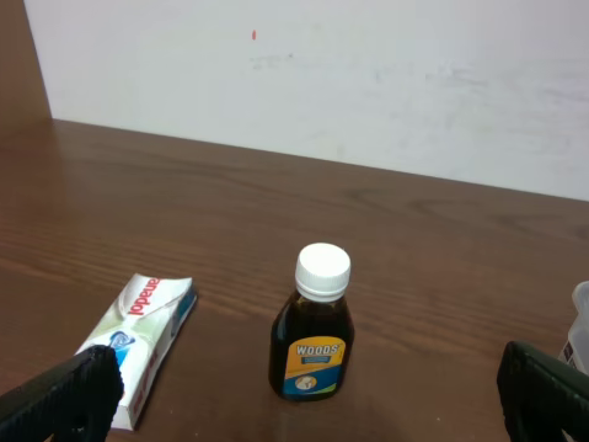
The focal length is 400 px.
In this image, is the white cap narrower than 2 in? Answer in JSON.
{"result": true}

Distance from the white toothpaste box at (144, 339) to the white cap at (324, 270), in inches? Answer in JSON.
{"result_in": 5}

